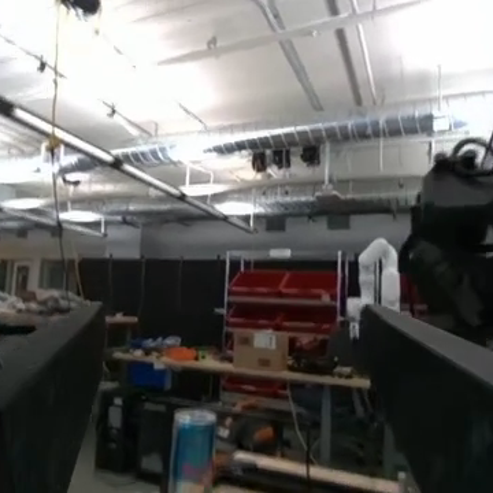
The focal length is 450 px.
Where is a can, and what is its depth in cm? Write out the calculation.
Pixel: (199, 418)
Edges: (172, 450), (214, 452)
Size in the image = sqrt((214 - 172)^2 + (452 - 450)^2) = 42 px
Physical size ≈ 5.1 cm
Distance from the camera = focal length * physical size / size in the image = 450 * 5.1 / 42 = 54.6 cm
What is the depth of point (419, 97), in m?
3.499
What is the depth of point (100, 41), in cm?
309.9
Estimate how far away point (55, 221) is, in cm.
531.9
